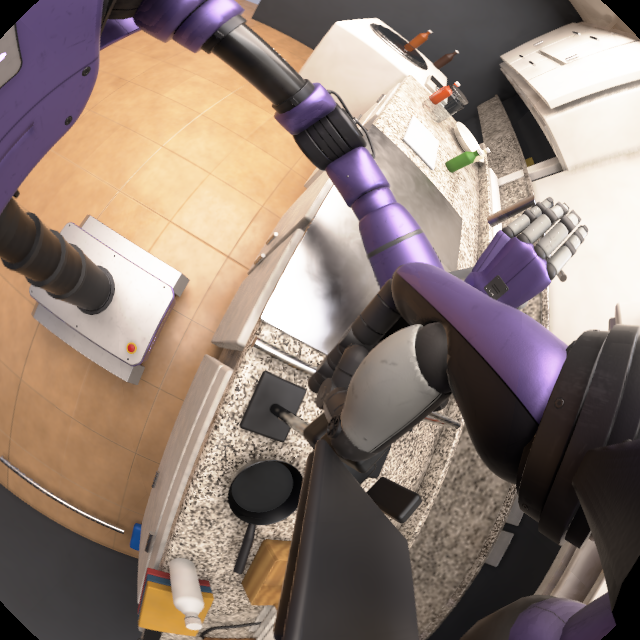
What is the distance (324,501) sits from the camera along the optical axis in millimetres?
112

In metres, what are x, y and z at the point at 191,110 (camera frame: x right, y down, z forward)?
(-0.900, -1.468, 1.212)

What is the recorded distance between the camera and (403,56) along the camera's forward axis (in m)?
1.04

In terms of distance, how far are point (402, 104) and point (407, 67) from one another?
0.72m

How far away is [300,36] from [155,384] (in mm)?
3757

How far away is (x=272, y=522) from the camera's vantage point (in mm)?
405

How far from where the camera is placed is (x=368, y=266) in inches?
24.06

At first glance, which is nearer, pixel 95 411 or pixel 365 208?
pixel 365 208

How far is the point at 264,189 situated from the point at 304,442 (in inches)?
58.67

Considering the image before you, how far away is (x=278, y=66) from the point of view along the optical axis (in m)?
0.26

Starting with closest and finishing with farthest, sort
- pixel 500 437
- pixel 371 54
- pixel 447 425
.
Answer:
pixel 500 437 < pixel 447 425 < pixel 371 54

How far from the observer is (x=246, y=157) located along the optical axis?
1.41 metres

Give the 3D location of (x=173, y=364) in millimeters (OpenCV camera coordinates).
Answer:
(-744, 226, 1146)

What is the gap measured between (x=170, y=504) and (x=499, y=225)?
1706 mm

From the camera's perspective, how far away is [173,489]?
0.46 metres

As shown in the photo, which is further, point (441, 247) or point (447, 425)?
point (441, 247)

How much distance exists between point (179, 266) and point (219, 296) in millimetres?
276

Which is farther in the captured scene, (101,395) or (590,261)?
(101,395)

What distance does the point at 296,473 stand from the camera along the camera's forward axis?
45.4 cm

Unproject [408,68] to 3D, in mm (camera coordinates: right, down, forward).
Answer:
(581, -1652, 1030)

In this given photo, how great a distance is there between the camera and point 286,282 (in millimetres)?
501

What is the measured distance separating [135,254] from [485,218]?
1.64 m

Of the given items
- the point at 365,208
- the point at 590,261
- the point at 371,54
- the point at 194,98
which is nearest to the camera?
the point at 365,208
